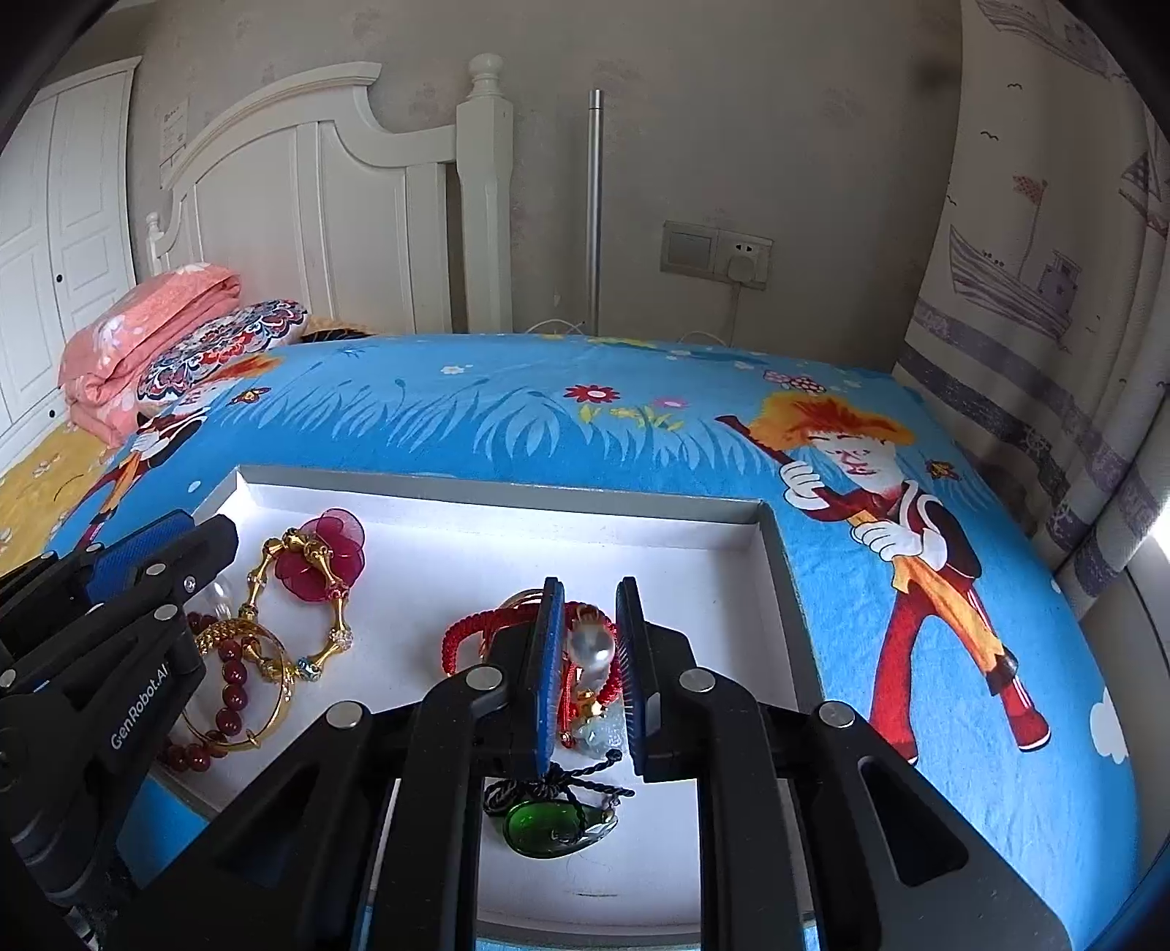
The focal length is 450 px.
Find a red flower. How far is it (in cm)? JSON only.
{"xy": [586, 394], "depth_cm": 33.9}
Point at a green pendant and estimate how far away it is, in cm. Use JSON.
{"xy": [538, 830], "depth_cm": 10.4}
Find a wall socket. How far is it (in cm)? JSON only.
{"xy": [692, 249], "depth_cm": 63.7}
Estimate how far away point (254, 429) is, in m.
0.297
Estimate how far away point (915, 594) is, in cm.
18.7
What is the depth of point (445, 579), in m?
0.189
